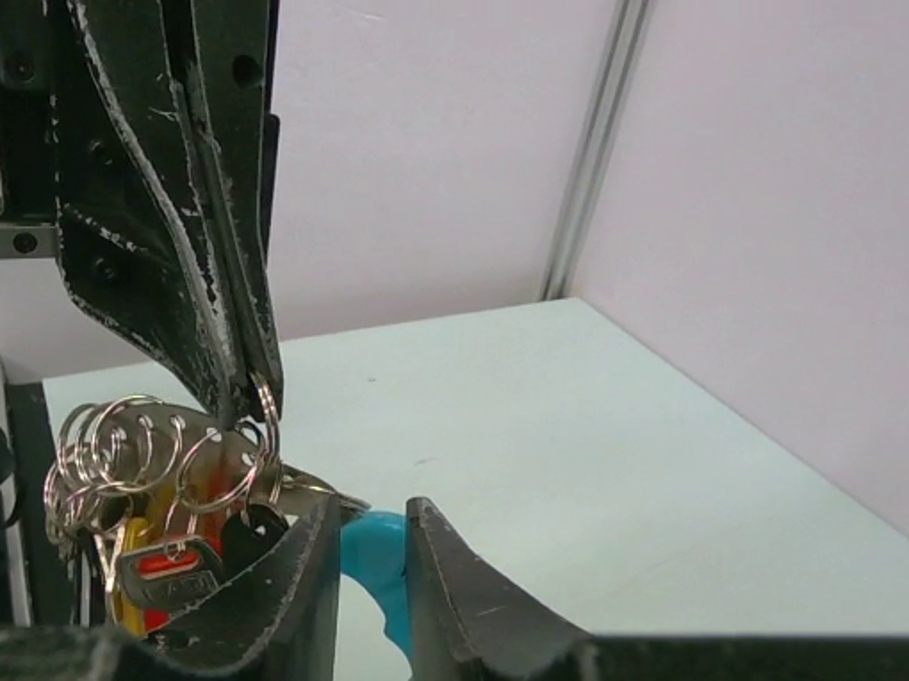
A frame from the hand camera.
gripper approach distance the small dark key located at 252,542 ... 0.9 cm
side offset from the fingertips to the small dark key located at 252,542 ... left: 3.1 cm
